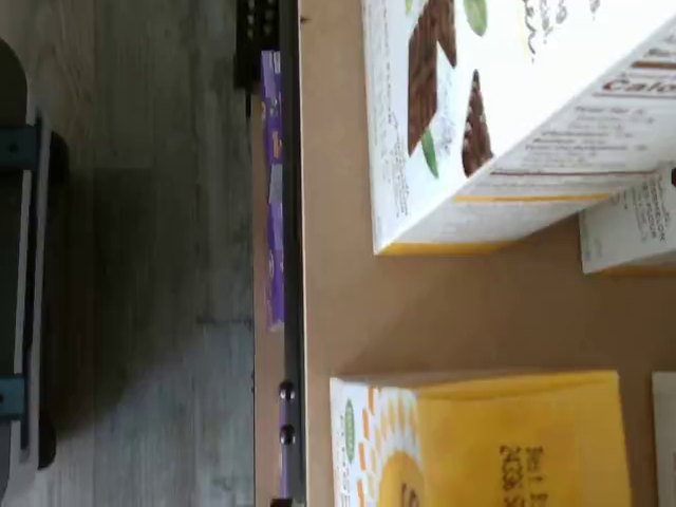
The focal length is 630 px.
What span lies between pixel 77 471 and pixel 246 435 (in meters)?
0.241

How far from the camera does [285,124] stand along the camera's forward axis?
32.1 centimetres

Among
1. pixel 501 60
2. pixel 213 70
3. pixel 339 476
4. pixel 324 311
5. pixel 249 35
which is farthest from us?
pixel 213 70

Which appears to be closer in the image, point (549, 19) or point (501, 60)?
point (549, 19)

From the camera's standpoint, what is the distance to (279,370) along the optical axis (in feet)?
3.004

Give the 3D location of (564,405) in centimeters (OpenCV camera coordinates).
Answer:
(4.4, 2.8, 13.0)

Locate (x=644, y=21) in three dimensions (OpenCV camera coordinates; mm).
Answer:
(42, -34, 90)

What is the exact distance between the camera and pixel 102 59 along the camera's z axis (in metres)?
1.025

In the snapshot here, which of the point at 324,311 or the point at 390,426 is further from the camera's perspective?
the point at 324,311

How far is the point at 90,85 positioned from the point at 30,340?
51.7 cm

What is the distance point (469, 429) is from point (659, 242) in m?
0.146

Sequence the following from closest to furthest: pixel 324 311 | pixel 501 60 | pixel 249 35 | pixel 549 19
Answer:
pixel 549 19 < pixel 501 60 < pixel 324 311 < pixel 249 35

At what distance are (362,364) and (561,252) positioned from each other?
103mm

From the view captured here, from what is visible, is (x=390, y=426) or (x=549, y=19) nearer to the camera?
(x=549, y=19)

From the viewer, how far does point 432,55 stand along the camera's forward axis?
0.179m

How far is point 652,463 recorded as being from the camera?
0.278 m

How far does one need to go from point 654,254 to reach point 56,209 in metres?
0.923

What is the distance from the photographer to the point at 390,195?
0.235 m

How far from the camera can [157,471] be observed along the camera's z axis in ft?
3.069

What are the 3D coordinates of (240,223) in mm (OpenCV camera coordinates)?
(-171, -67, 1018)

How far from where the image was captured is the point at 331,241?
26.8 centimetres

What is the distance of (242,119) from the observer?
1048 millimetres

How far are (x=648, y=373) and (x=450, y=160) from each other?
173 mm
